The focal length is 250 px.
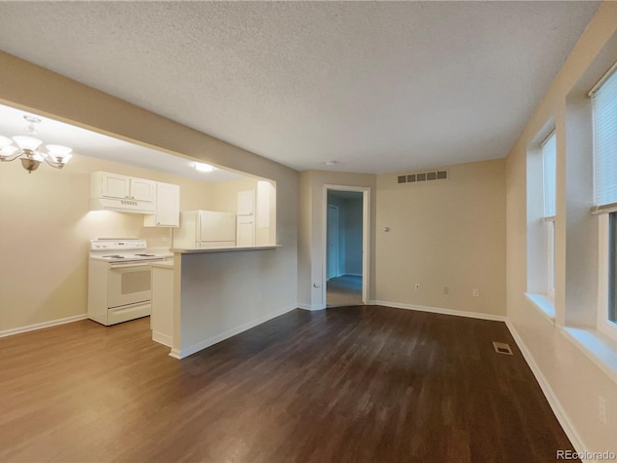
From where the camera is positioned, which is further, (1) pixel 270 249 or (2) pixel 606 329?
(1) pixel 270 249

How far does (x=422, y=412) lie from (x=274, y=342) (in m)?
1.72

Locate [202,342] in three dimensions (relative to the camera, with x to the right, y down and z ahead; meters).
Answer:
(-1.21, 1.27, 2.81)

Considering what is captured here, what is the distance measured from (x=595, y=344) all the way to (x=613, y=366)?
0.27 m

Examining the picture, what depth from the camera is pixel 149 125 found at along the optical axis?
230cm

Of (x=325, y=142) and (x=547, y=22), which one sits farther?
(x=325, y=142)

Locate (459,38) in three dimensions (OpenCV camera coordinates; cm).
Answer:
(87, -111, 142)

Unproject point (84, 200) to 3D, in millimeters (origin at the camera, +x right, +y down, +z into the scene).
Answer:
(-3469, -481, 3823)

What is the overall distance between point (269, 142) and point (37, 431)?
3109 mm

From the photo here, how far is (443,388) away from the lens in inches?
82.0

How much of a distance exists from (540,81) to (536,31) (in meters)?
0.64

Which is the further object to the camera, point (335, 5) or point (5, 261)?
point (5, 261)

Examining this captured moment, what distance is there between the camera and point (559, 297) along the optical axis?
1.73 meters

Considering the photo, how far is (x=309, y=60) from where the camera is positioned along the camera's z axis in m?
1.61

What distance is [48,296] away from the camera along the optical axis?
345 cm

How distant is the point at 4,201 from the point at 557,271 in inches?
229

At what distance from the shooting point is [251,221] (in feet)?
16.2

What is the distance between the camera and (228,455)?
1438 millimetres

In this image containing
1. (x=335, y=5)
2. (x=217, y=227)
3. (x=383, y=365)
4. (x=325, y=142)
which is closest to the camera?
(x=335, y=5)

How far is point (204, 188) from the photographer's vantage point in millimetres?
5618

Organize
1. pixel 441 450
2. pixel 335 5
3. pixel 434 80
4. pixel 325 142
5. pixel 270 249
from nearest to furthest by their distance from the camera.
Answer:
pixel 335 5
pixel 441 450
pixel 434 80
pixel 325 142
pixel 270 249

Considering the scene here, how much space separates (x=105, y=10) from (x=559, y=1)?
224cm

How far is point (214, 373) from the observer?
2301mm
